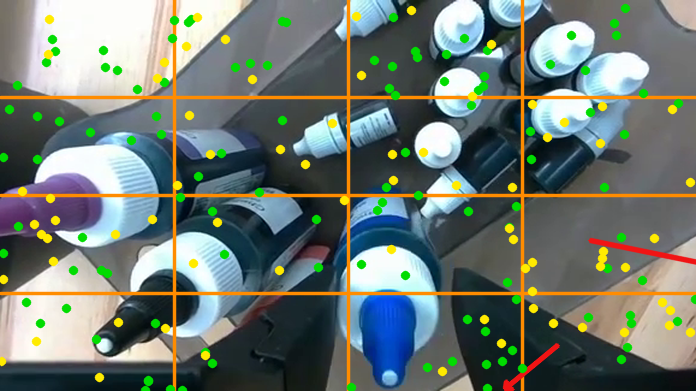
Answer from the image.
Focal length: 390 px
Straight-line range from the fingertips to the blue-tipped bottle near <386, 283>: 1.5 cm.
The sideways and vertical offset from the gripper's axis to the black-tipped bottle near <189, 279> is 5.8 cm to the left and 0.5 cm up.
